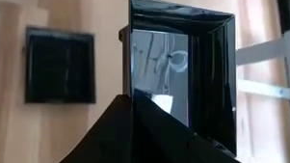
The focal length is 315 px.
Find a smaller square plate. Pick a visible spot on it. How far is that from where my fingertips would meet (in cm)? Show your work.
Where the fingertips would meet: pixel (136, 107), depth ≈ 10.9 cm
Smaller square plate: pixel (62, 65), depth ≈ 26.7 cm
Ahead = object depth − fingertip depth = 26.7 − 10.9 = 15.8 cm
Right of the fingertips ≈ -4.7 cm
Down from the fingertips ≈ -0.8 cm
Total distance = √(ahead² + right² + down²) = √(15.8² + (-4.7)² + (-0.8)²) = 16.5 cm
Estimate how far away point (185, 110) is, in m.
0.127
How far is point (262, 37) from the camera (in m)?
0.441
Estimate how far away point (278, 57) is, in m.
0.240
